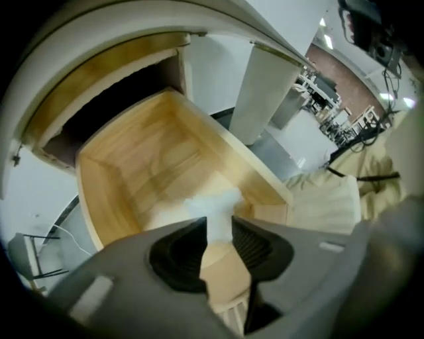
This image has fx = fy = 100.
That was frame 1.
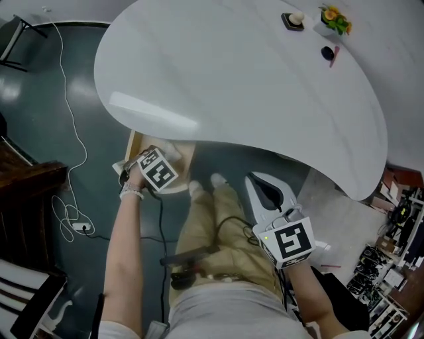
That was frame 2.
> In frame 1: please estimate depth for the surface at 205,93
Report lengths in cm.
The depth is 67.1 cm.
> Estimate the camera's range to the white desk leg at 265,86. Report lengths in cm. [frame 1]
41.4 cm or so.
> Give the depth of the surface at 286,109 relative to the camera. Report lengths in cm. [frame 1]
It's 125.4 cm away.
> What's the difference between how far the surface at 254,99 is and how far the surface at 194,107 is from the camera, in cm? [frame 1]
Around 37.5 cm deeper.
